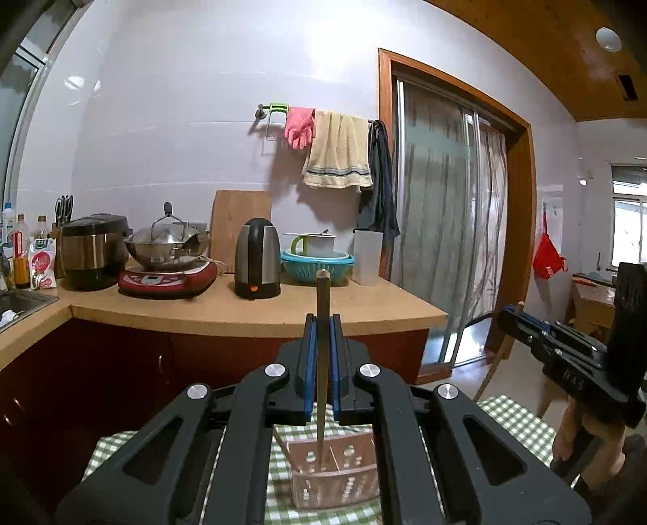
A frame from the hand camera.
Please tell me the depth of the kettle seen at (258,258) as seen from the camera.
27.0in

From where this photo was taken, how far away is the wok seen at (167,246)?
24.9in

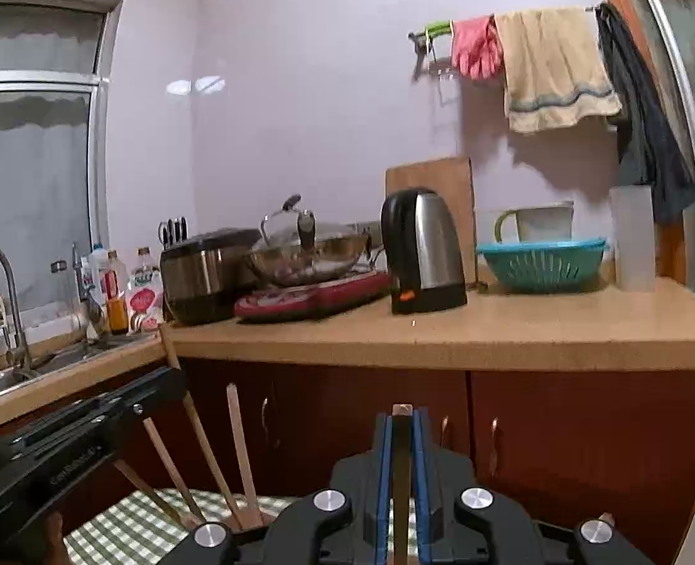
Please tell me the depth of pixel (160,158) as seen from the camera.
58.2in

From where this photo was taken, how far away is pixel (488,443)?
19.1in

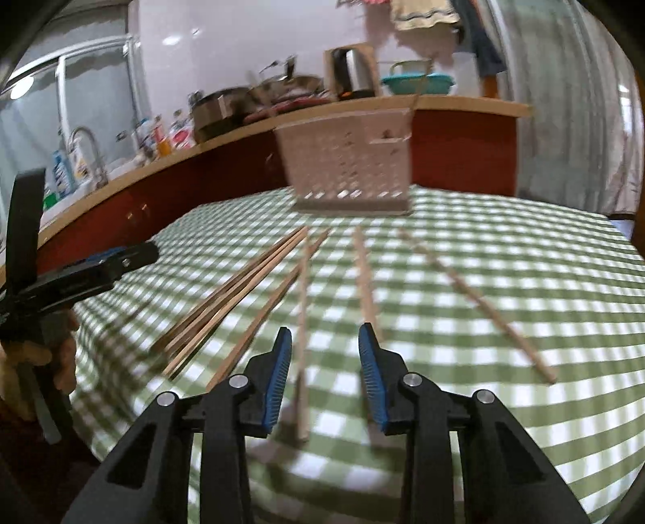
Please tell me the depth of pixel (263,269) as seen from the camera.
10.3in

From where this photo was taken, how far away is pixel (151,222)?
28.0in

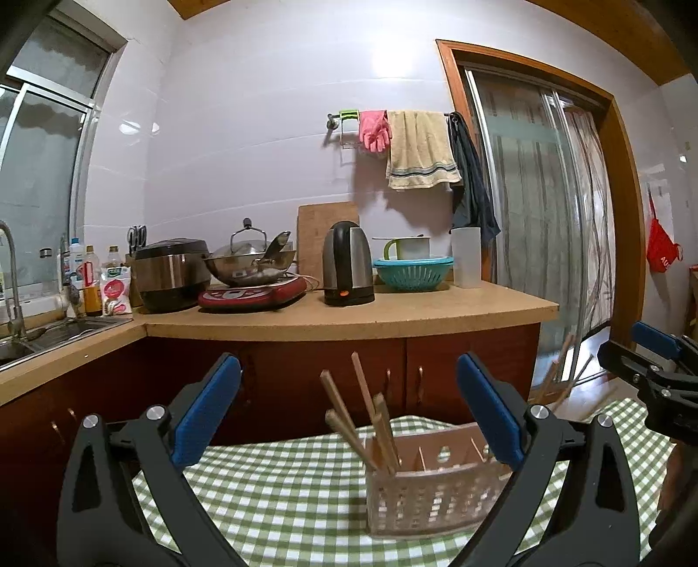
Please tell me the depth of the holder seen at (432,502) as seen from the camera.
7.7in

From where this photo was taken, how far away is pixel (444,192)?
42.1in

